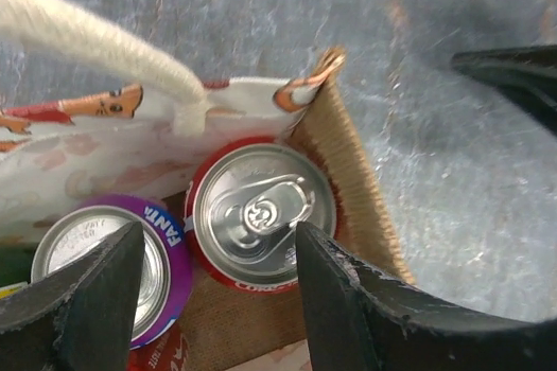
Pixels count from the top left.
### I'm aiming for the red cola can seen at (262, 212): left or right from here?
right

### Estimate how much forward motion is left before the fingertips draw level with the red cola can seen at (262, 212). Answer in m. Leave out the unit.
0.009

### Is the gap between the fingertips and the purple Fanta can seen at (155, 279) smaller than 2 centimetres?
No

